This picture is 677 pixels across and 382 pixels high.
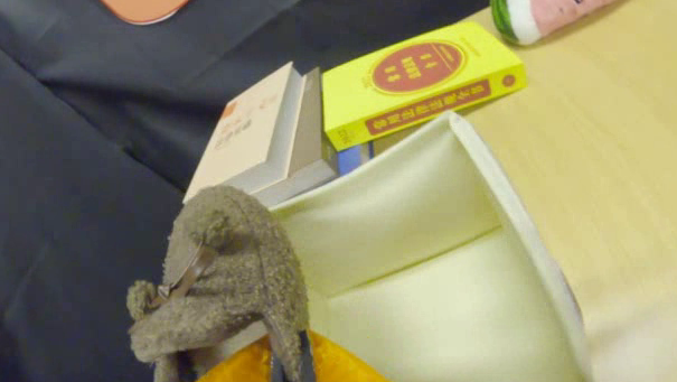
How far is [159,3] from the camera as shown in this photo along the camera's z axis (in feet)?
1.985

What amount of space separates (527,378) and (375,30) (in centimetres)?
72.8

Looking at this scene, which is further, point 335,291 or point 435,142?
point 335,291

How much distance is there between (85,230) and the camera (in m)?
0.711

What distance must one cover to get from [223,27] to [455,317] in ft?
2.409

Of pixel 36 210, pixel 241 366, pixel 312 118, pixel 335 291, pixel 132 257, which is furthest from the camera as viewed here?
pixel 132 257

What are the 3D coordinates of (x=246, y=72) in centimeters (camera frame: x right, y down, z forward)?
(-20.2, -30.4, 74.8)

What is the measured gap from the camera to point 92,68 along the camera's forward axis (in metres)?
0.687

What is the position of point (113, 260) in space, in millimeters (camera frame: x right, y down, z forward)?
(-553, 208, 756)

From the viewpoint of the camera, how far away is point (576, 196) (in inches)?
10.62

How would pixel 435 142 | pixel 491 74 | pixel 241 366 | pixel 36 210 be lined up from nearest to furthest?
pixel 241 366 < pixel 435 142 < pixel 491 74 < pixel 36 210

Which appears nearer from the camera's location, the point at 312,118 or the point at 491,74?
the point at 491,74

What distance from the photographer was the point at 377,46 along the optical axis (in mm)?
713

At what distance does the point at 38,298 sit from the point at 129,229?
0.333m

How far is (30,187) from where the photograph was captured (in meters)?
0.607

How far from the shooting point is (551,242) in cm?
26.0

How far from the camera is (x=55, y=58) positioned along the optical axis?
0.645m

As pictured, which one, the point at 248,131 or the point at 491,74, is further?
the point at 248,131

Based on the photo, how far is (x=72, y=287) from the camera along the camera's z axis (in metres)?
0.643

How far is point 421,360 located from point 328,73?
0.474 m

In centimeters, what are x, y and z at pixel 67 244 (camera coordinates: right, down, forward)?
(-63.0, 15.7, 66.3)

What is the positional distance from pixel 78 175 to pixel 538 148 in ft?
3.074

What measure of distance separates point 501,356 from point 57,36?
1.069m
